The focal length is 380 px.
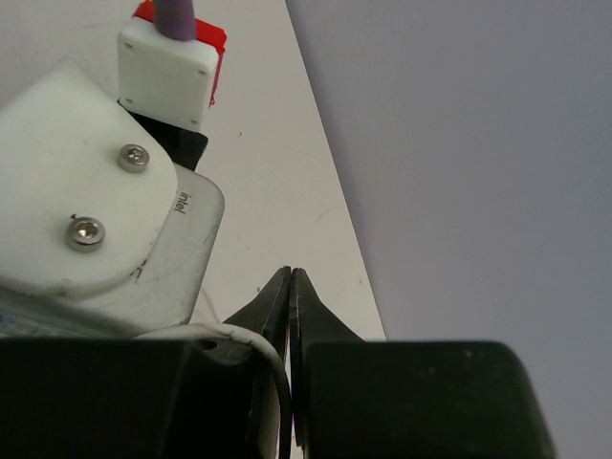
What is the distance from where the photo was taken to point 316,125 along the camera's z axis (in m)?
0.60

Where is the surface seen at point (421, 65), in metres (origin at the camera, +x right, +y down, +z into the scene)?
(0.152, -0.224, 0.491)

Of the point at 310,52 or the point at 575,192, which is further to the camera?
the point at 310,52

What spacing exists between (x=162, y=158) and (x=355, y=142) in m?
0.55

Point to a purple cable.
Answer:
(173, 14)

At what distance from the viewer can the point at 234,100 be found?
50.0cm

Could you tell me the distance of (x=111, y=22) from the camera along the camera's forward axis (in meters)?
0.40

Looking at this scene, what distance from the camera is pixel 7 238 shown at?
0.06m

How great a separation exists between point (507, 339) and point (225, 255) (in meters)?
0.40

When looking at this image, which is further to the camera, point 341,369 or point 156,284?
point 156,284

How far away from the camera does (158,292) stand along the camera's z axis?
0.07m

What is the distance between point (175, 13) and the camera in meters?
0.07

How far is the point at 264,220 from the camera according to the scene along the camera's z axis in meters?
0.51

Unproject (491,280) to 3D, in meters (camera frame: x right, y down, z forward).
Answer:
(0.252, 0.062, 0.508)

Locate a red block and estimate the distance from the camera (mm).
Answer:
(217, 42), 77 mm

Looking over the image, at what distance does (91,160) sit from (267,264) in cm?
43.7

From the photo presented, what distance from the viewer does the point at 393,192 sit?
574mm

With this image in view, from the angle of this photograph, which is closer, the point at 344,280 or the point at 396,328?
the point at 344,280

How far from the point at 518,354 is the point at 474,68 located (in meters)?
0.38
